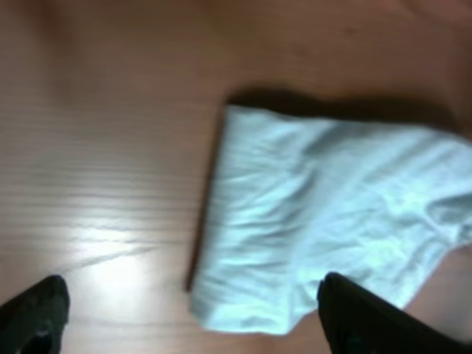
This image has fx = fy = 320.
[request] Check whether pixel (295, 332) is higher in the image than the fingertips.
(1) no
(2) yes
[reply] (1) no
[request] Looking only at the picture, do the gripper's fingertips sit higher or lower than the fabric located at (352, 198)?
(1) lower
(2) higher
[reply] (1) lower
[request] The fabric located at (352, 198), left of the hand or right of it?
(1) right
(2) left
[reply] (1) right
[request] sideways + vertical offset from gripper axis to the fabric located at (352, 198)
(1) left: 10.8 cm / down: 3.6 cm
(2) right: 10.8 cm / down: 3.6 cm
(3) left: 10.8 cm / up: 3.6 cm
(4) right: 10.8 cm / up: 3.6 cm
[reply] (2) right: 10.8 cm / down: 3.6 cm
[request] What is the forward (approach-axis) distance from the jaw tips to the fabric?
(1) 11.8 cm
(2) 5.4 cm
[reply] (1) 11.8 cm
